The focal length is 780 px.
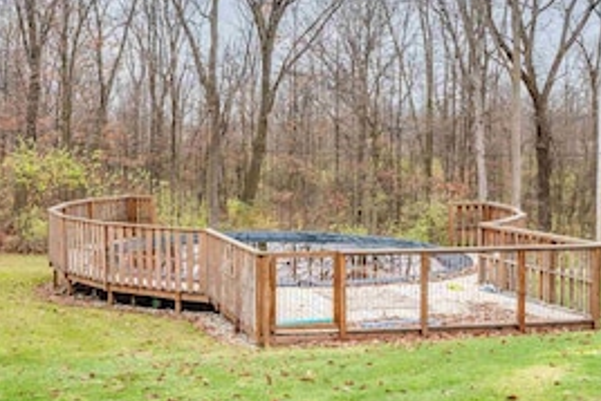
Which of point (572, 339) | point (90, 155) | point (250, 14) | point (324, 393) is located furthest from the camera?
point (250, 14)

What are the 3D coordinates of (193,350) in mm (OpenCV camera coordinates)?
(-1155, 1586, 8300)

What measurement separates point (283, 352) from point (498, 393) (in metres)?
2.63

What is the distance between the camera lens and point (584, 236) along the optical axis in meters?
26.9

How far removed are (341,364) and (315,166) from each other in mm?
19582

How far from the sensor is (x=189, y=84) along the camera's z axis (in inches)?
1016

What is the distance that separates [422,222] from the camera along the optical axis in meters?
23.2

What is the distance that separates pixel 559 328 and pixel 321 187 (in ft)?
55.8

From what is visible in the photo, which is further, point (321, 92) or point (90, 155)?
point (321, 92)

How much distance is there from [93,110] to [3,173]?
5.50m

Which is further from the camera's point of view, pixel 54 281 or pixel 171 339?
pixel 54 281

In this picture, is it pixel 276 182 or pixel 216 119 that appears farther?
pixel 276 182

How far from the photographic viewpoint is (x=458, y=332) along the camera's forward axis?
9.38 meters

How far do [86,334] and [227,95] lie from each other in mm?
16606

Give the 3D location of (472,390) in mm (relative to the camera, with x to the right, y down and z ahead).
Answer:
(1207, 1384, 6176)

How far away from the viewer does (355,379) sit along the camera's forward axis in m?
6.79

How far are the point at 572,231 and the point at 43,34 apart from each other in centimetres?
1791

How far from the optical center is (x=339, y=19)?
84.6 feet

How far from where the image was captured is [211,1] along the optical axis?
22567 millimetres

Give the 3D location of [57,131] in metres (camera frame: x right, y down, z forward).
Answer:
(-7.04, -2.00, 21.58)

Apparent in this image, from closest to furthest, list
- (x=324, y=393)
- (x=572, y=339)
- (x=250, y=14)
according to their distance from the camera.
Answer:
1. (x=324, y=393)
2. (x=572, y=339)
3. (x=250, y=14)

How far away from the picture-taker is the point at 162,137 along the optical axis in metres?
26.0

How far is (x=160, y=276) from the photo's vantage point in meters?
10.6
